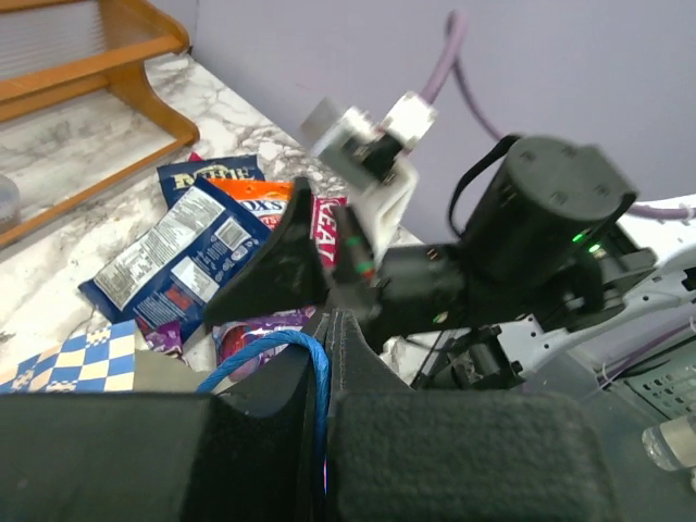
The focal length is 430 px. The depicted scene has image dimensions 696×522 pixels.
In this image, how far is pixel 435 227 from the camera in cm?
81.5

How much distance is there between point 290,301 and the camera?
1.018ft

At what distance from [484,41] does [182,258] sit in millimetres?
515

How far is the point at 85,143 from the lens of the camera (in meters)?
0.61

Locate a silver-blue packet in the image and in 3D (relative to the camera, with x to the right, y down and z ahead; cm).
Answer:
[179,256], at (-19.5, -1.2, 48.2)

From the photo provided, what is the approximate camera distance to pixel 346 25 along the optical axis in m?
0.70

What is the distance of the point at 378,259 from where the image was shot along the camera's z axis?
215 mm

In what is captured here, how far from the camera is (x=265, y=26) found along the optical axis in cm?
77.8

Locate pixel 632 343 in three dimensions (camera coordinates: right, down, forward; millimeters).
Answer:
(482, 131, 725)

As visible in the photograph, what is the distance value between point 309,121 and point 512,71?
522 mm

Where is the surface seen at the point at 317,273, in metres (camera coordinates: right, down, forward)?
(-0.025, 0.005, 0.302)

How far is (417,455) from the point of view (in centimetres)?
3.0

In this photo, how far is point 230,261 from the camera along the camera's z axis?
0.48 meters

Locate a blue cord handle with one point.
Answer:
(322, 373)

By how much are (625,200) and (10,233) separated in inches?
22.37

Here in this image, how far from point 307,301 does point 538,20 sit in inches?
20.47

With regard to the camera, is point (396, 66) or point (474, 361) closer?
point (474, 361)

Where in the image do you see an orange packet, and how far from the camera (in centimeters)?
(262,195), 58.3 centimeters

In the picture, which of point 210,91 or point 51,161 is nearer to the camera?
point 51,161

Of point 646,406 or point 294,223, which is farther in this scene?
point 646,406
